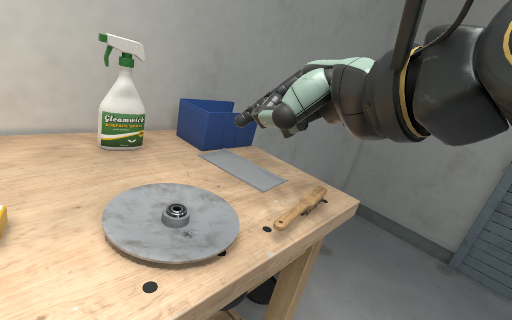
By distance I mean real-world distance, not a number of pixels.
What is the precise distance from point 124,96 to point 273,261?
50.8 cm

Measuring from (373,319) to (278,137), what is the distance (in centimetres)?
114.9

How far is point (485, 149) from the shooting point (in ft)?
6.524

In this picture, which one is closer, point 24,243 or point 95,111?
point 24,243

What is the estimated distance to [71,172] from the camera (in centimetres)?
54.5

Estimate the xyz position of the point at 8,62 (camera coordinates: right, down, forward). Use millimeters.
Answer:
(-539, -212, 588)

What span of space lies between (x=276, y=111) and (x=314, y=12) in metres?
1.275

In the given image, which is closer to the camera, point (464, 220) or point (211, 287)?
point (211, 287)

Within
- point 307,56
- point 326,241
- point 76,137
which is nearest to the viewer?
point 76,137

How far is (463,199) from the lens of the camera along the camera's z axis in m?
2.109

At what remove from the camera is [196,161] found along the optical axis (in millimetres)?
743

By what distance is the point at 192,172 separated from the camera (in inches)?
26.56

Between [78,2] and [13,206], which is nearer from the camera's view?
[13,206]

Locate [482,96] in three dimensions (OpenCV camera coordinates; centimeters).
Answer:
(11.1, -3.1, 13.2)

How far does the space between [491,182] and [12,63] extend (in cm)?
269.0

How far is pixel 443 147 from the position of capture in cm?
215.4

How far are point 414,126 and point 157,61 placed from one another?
81.6cm

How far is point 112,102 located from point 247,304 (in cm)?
121.1

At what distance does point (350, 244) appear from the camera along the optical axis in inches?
84.84

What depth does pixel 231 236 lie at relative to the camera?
451 millimetres

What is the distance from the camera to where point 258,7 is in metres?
1.026

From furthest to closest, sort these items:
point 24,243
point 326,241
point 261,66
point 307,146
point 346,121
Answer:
point 326,241
point 307,146
point 261,66
point 24,243
point 346,121

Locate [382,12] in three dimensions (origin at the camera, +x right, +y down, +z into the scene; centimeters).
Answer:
(84.4, -98.4, 180.1)
